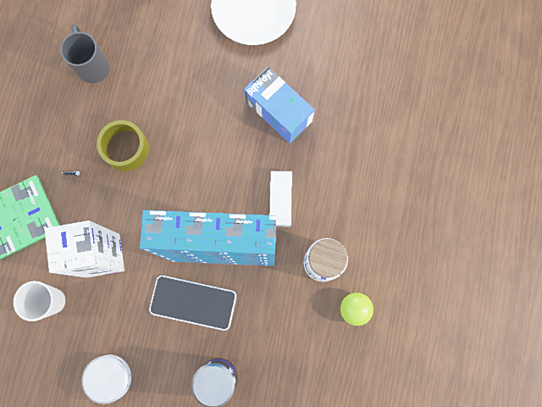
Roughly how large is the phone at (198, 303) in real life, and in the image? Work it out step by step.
Actual size ≈ 15.5 cm
Edge pixels: (153, 294), (232, 311)
Apparent size = √((232 − 153)² + (311 − 294)²) = 81 px
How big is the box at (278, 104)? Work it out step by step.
Actual size ≈ 13.4 cm
Edge pixels: (253, 80), (304, 128)
Apparent size = √((304 − 253)² + (128 − 80)²) = 70 px
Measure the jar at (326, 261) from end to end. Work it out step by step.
Actual size ≈ 7.1 cm
Edge pixels: (311, 246), (339, 275)
Apparent size = √((339 − 311)² + (275 − 246)²) = 40 px
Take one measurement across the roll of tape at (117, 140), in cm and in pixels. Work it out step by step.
Actual size ≈ 10.1 cm
Edge pixels: (104, 127), (141, 164)
Apparent size = √((141 − 104)² + (164 − 127)²) = 52 px
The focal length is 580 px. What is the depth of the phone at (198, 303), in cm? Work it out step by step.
Distance = focal length × actual size / apparent size = 580 × 15.5 / 81 = 111.0 cm
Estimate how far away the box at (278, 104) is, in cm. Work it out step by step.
Distance = focal length × actual size / apparent size = 580 × 13.4 / 70 = 111.0 cm
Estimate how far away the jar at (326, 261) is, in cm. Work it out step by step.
Distance = focal length × actual size / apparent size = 580 × 7.1 / 40 = 103.0 cm
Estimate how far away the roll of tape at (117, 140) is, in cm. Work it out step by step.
Distance = focal length × actual size / apparent size = 580 × 10.1 / 52 = 112.7 cm
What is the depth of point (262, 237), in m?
0.86
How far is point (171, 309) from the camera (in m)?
1.11
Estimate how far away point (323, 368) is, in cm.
110.3
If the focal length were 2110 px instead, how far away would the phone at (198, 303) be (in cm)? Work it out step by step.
Distance = focal length × actual size / apparent size = 2110 × 15.5 / 81 = 403.8 cm
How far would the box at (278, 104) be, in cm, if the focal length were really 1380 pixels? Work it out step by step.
Distance = focal length × actual size / apparent size = 1380 × 13.4 / 70 = 264.2 cm
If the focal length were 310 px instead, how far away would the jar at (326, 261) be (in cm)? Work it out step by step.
Distance = focal length × actual size / apparent size = 310 × 7.1 / 40 = 55.0 cm
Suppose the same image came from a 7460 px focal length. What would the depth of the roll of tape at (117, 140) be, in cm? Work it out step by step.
Distance = focal length × actual size / apparent size = 7460 × 10.1 / 52 = 1449.0 cm
